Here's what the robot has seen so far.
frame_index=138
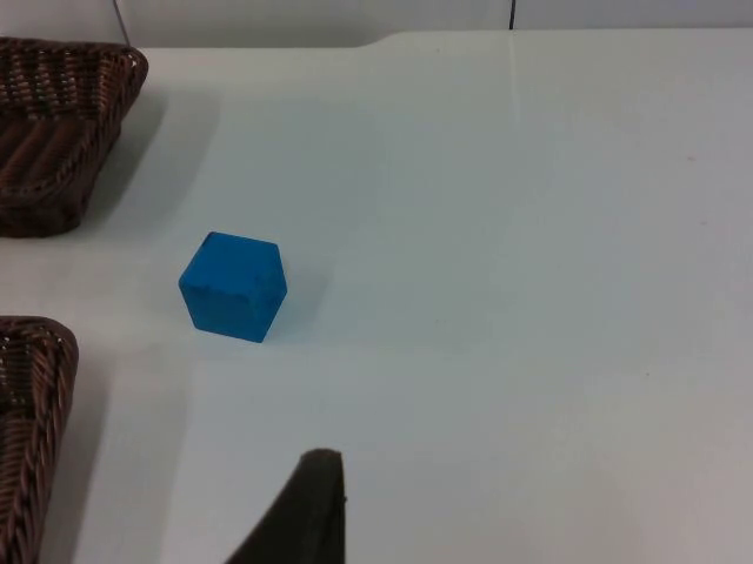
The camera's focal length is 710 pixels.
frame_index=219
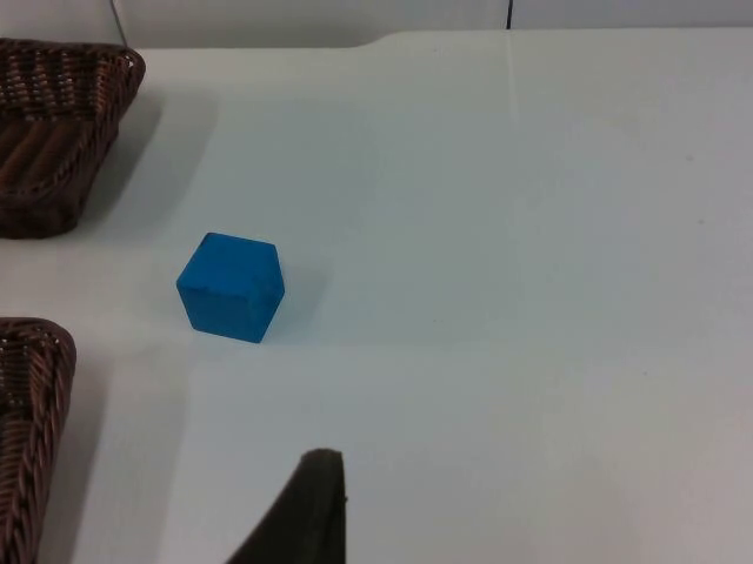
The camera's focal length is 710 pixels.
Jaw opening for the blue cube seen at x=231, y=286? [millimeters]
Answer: 73 mm.
